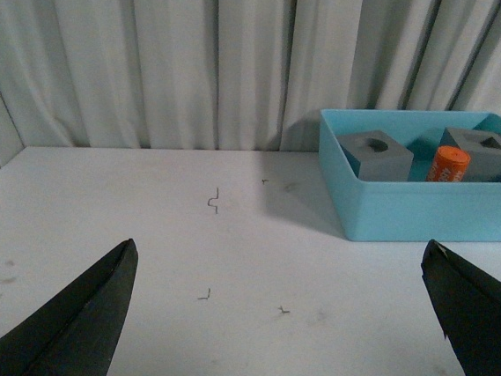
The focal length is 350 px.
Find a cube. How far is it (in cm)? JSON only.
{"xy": [377, 158], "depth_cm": 49.8}
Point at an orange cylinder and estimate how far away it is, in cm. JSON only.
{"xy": [451, 160], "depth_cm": 48.8}
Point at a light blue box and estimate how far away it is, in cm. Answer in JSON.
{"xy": [369, 217], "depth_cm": 45.5}
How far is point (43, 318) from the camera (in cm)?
6.9
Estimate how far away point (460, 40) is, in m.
0.56
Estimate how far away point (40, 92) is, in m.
0.62
